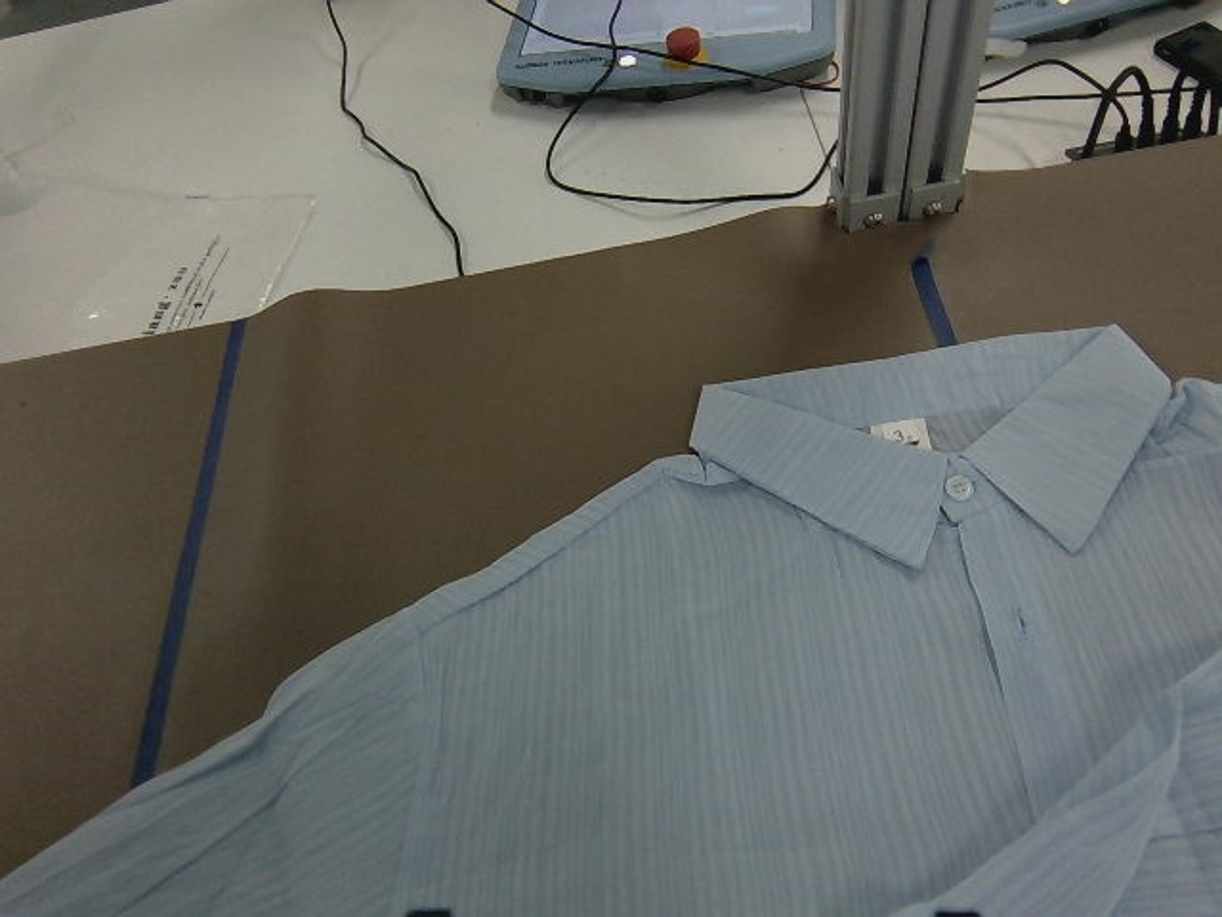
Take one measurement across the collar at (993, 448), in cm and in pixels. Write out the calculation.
Physical size ~ 18.3 cm
Edges: (737, 474), (1147, 433)
Size in the image = sqrt((1147 - 737)**2 + (474 - 433)**2) = 412 px
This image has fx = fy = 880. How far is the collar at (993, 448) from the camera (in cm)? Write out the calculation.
Depth = focal length * physical size / size in the image = 880 * 18.3 / 412 = 39.1 cm
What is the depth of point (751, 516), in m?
0.412
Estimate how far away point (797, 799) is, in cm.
33.6
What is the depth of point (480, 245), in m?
0.711
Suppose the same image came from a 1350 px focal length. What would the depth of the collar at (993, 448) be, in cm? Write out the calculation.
Depth = focal length * physical size / size in the image = 1350 * 18.3 / 412 = 60.0 cm
